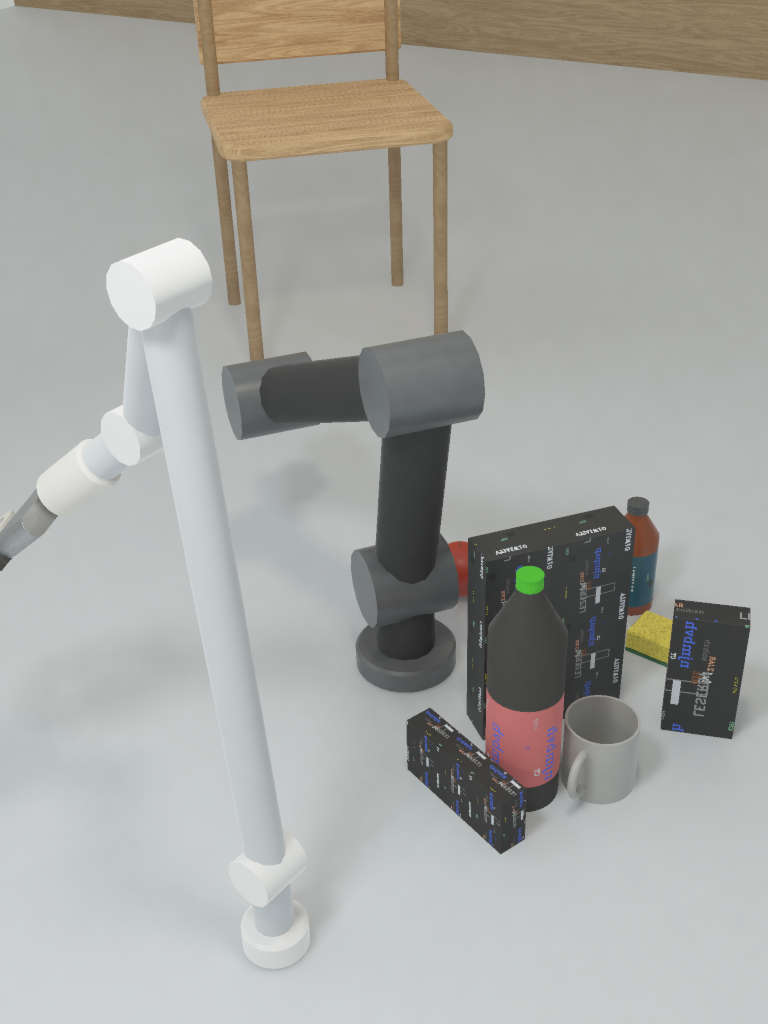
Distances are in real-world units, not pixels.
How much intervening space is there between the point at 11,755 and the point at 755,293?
1.931m

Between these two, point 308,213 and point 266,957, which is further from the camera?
point 308,213

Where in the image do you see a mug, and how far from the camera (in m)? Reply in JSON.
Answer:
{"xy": [596, 762], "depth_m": 1.405}

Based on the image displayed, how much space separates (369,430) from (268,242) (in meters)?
1.047

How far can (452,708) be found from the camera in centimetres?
158.9

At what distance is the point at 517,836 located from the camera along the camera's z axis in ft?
4.538

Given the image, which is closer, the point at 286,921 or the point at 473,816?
the point at 286,921

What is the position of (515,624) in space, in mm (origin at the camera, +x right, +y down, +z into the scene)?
(141, 121, 1310)

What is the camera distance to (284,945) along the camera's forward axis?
1.243 m

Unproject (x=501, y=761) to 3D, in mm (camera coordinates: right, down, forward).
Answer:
(135, 287, 1402)

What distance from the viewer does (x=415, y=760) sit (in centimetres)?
147.0

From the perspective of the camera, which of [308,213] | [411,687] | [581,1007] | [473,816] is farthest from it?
[308,213]

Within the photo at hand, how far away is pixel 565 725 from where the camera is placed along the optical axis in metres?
1.426

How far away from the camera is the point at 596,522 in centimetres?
145.0

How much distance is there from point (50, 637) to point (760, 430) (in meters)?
1.280

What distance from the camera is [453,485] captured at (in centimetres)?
206.3

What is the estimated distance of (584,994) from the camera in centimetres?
122.3

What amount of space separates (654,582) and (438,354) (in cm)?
58.8
